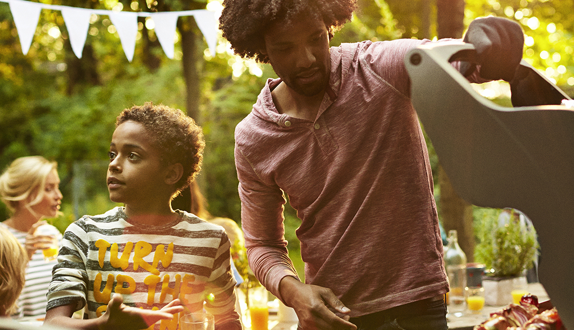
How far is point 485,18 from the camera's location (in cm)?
124

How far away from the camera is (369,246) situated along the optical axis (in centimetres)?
166

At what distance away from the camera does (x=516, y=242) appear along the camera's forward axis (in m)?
3.29

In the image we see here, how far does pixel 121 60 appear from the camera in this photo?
15549 mm

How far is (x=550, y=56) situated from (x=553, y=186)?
12.4 meters

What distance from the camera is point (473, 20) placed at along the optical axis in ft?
4.22

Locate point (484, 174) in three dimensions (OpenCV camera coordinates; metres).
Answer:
(0.33, 0.02, 1.06)

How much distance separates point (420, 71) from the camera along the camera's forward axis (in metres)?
1.13

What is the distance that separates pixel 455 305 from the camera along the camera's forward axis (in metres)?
3.15

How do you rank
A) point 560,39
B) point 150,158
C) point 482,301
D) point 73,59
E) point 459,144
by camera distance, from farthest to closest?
point 73,59, point 560,39, point 482,301, point 150,158, point 459,144

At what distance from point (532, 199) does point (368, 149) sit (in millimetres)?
689

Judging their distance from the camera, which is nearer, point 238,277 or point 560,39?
point 238,277

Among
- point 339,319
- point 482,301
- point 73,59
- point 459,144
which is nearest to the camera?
point 459,144

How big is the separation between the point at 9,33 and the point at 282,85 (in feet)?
50.1

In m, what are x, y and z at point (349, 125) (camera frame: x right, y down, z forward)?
(0.16, -0.10, 1.68)

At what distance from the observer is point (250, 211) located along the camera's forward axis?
186cm

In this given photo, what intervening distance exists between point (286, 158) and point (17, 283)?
4.94 ft

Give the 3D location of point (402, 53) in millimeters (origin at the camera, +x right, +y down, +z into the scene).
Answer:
(291, -280, 1618)

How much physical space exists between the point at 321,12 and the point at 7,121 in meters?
14.5

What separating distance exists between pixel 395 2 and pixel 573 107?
1127 cm

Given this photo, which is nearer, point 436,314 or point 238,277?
point 436,314

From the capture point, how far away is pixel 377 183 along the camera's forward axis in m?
1.65

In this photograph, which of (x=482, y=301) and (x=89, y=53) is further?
(x=89, y=53)
